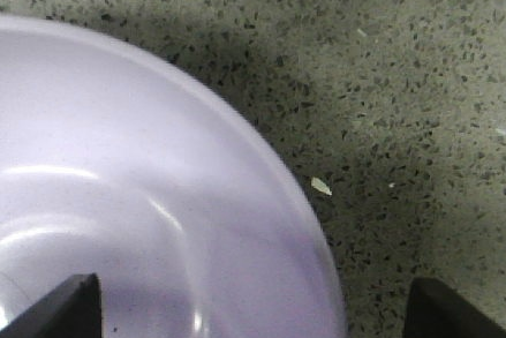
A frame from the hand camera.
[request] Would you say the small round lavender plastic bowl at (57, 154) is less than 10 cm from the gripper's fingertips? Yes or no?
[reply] yes
